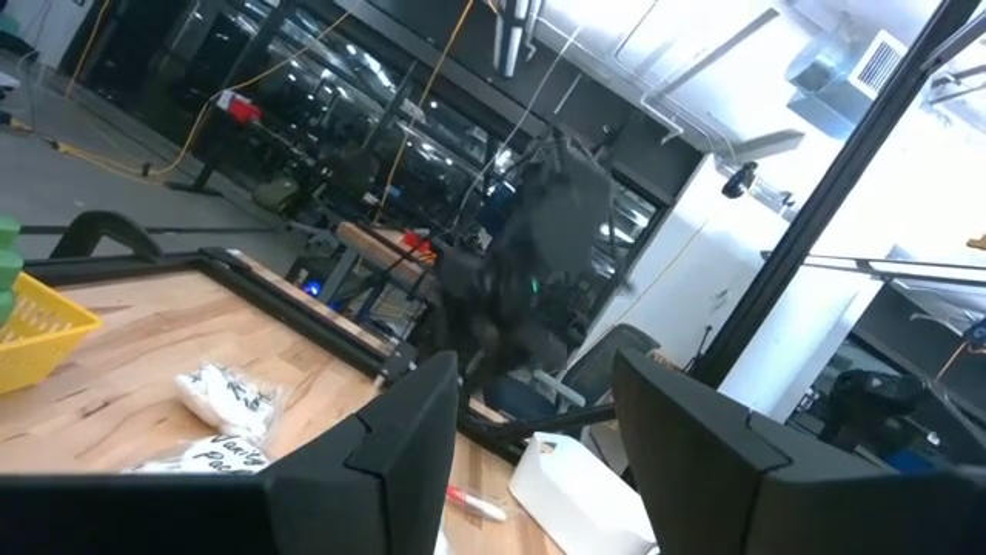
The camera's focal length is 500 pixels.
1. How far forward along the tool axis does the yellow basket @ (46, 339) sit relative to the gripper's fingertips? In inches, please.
7.8 inches
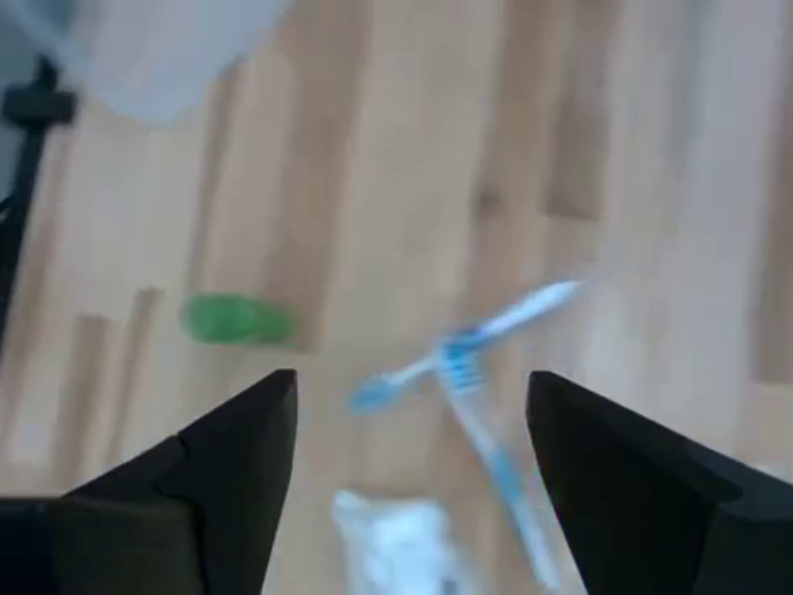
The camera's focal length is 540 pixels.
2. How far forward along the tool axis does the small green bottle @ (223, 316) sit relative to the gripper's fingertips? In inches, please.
6.1 inches
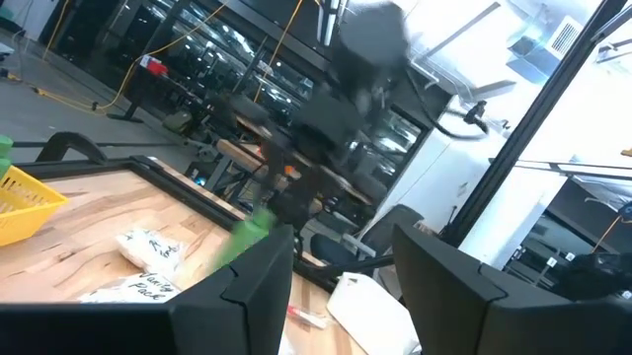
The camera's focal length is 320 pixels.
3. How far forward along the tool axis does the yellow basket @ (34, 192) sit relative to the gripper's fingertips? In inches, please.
9.6 inches
